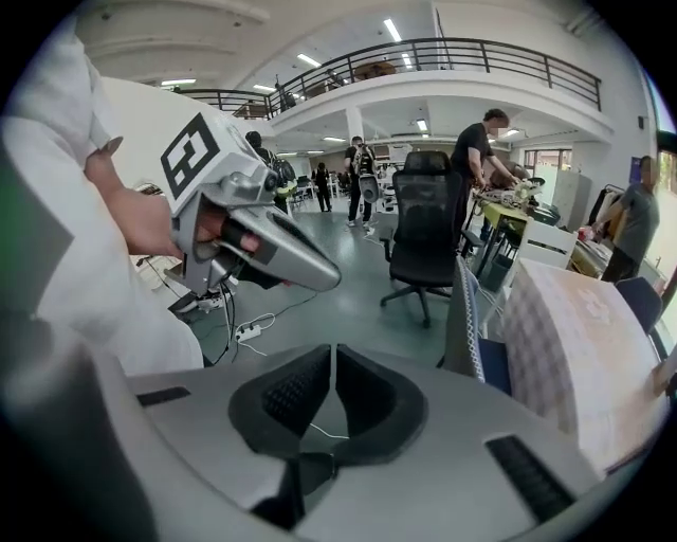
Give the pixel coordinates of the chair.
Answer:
(465, 317)

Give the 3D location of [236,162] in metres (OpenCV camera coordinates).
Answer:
(-0.073, -0.076, 0.091)

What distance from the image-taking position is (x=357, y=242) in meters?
2.41

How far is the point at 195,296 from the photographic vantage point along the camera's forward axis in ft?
4.87

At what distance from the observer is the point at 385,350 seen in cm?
99.0

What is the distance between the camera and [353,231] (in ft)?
9.34

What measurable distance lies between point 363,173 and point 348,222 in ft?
3.44

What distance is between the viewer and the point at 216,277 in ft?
0.43

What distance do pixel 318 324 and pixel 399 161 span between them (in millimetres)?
3301

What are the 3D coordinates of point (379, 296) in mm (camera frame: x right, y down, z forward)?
(375, 260, 1415)

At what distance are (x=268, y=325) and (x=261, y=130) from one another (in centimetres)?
483.1

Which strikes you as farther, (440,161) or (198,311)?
(198,311)

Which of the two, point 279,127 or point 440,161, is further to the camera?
point 279,127

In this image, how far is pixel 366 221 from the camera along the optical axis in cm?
319.2

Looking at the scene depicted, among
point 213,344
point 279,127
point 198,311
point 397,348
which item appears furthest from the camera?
point 279,127

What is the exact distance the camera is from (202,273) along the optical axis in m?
0.12

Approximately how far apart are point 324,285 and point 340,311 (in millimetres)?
1247

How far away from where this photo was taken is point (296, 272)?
122 millimetres
